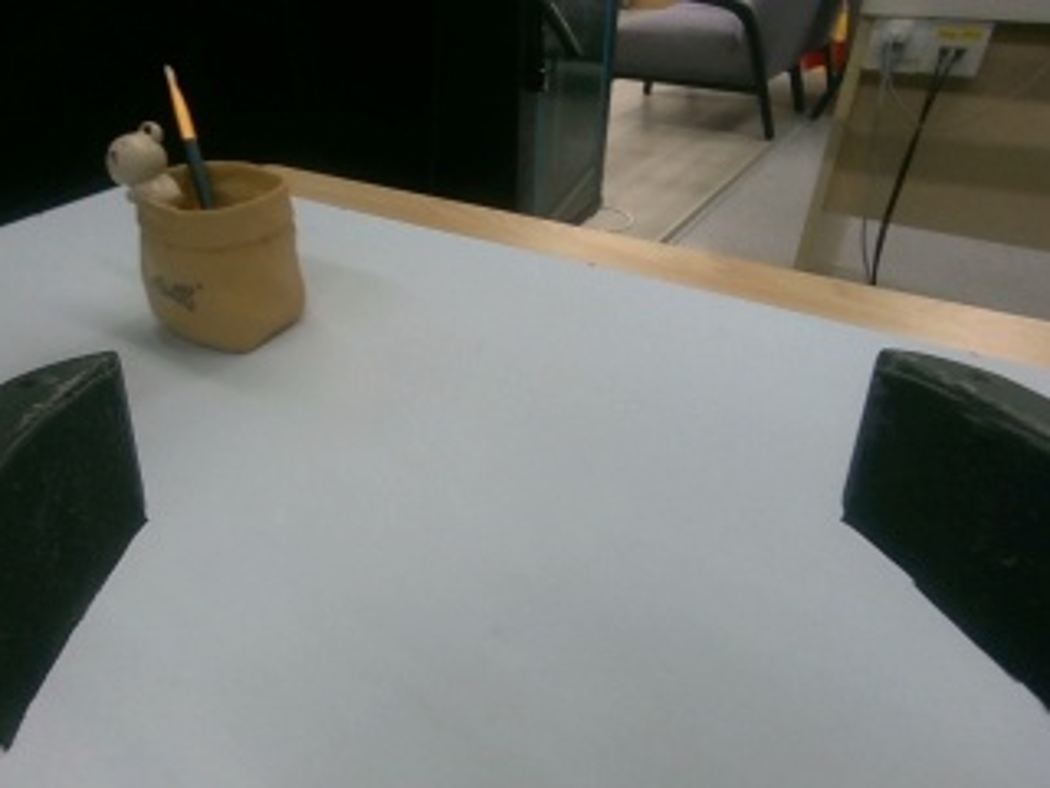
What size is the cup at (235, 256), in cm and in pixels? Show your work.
True span ≈ 7.8 cm
Endpoints: (141, 267), (298, 249)
Apparent span = sqrt((298 - 141)^2 + (267 - 249)^2) = 158 px
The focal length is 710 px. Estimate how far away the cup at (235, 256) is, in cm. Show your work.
Distance from the camera = focal length * true span / apparent span = 710 * 7.8 / 158 = 35.1 cm
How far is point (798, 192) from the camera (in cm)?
251.1
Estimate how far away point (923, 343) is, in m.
0.356
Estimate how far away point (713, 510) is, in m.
0.263
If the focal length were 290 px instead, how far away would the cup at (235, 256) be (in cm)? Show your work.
Distance from the camera = focal length * true span / apparent span = 290 * 7.8 / 158 = 14.3 cm
